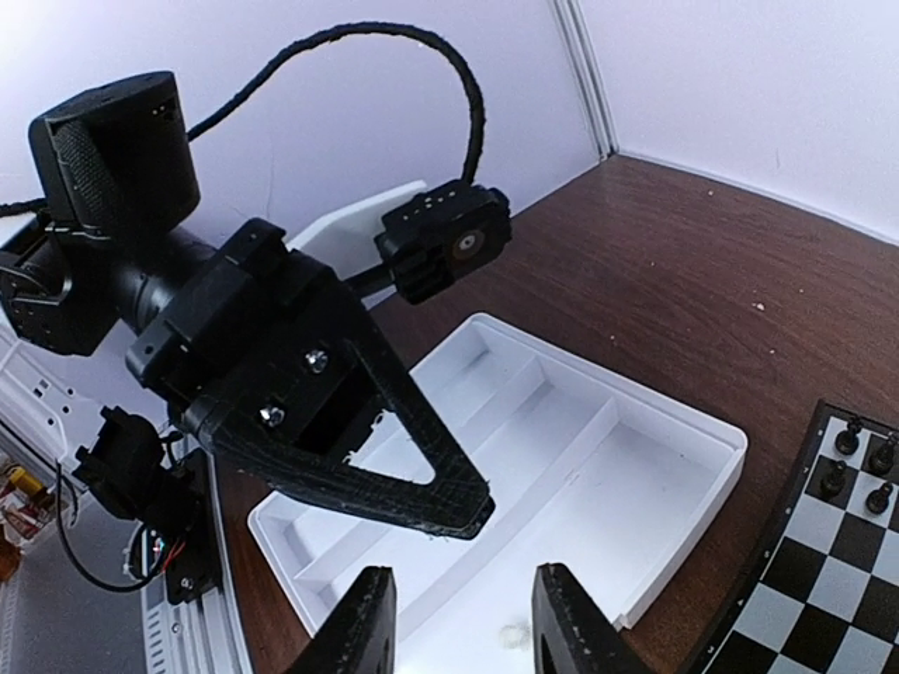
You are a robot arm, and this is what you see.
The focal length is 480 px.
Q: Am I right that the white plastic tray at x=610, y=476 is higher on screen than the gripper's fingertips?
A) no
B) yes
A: B) yes
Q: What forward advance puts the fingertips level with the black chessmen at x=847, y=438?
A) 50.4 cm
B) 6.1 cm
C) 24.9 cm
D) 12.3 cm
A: D) 12.3 cm
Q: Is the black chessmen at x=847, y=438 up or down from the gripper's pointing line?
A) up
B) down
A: B) down
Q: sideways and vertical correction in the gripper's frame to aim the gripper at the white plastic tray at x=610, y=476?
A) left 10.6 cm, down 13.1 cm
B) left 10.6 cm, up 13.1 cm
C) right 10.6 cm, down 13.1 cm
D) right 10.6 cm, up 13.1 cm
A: C) right 10.6 cm, down 13.1 cm
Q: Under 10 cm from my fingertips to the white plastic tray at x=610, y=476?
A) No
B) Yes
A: A) No
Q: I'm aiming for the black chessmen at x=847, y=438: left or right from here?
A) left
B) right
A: B) right
